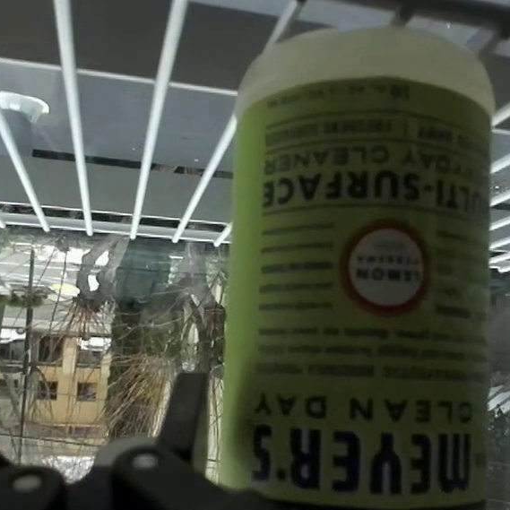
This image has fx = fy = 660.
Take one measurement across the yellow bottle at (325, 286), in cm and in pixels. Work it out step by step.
True size ~ 6.2 cm
Edge pixels: (228, 285), (487, 289)
Apparent size = sqrt((487 - 228)**2 + (289 - 285)**2) = 259 px
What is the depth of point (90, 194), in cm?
31.7
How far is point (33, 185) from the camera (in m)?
0.31
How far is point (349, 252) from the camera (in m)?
0.14
